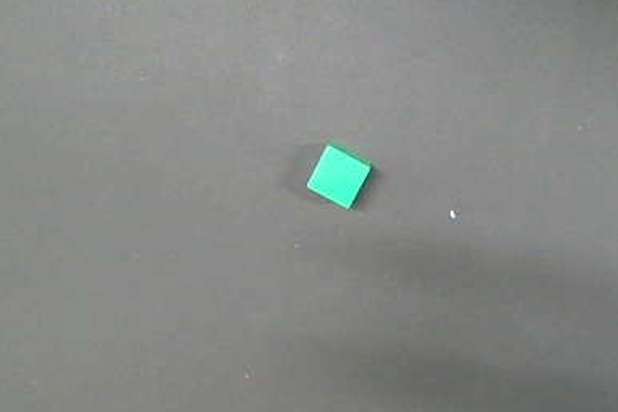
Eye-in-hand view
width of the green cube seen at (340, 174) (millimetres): 36
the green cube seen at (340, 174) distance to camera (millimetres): 466
